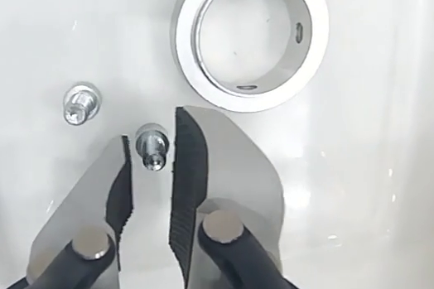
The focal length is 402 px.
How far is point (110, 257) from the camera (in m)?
0.084
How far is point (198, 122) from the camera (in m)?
0.116
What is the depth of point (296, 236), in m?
0.178
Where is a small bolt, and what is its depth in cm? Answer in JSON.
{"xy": [151, 151], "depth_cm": 14.6}
